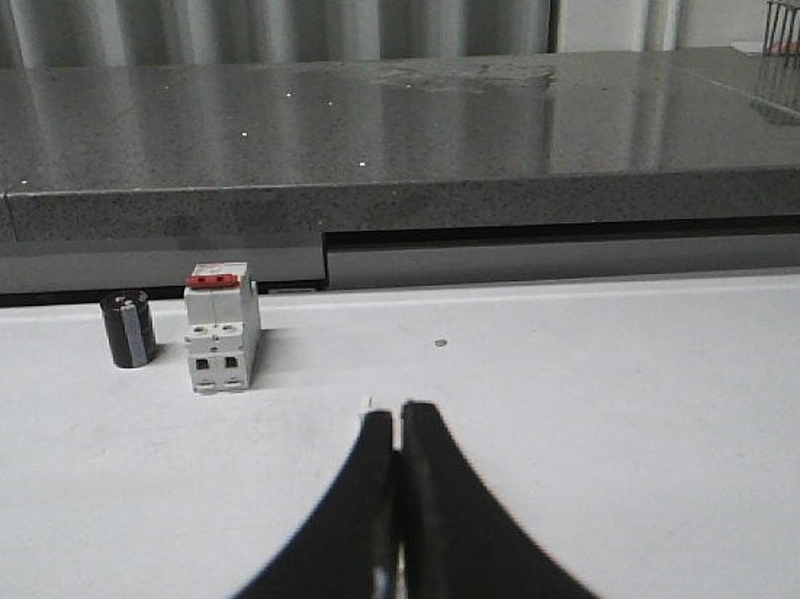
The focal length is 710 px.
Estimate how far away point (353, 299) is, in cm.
57.1
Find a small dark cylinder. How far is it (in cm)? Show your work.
Pixel: (128, 321)
Endpoints: (122, 290), (135, 366)
Apparent span = √((135 − 122)² + (366 − 290)²) = 77 px
Actual span ≈ 5.2 cm
Distance from the camera = focal length × actual span / apparent span = 710 × 5.2 / 77 = 47.9 cm
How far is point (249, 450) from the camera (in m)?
0.409
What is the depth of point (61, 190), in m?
0.542
